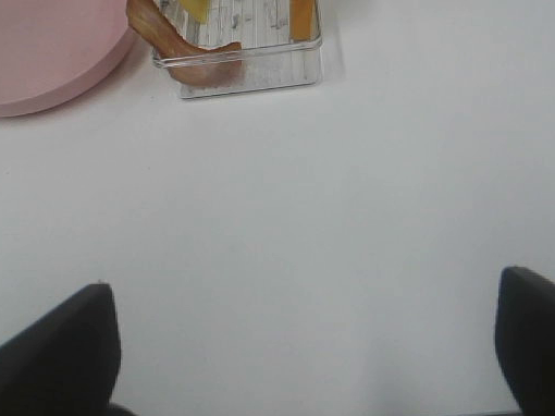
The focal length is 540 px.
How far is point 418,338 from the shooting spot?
0.32 m

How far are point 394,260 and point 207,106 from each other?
20.1 centimetres

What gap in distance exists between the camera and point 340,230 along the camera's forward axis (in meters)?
0.37

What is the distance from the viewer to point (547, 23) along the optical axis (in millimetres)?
436

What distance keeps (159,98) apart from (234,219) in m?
0.14

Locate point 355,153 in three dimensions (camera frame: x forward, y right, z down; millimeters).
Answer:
(398, 58, -41)

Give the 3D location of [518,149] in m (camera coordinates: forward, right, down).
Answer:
(0.379, 0.170, -0.041)

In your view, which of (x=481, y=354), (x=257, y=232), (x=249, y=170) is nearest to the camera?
(x=481, y=354)

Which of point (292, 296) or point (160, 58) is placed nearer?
point (292, 296)

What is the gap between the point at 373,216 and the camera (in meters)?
0.37

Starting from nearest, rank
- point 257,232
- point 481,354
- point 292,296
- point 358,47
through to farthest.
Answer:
1. point 481,354
2. point 292,296
3. point 257,232
4. point 358,47

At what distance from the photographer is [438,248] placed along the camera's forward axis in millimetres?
350

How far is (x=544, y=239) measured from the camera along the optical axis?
0.34 meters

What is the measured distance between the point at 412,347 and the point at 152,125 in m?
0.26

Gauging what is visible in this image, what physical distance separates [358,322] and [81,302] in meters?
0.25

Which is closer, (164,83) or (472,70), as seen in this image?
(472,70)

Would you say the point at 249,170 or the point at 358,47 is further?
the point at 358,47

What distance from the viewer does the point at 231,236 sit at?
0.38m

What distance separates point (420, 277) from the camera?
343mm

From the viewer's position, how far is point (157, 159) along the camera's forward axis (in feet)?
1.39

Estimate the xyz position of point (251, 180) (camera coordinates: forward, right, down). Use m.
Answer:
(0.400, -0.019, -0.020)

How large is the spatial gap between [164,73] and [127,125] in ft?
0.18

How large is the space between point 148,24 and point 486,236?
27.8 cm
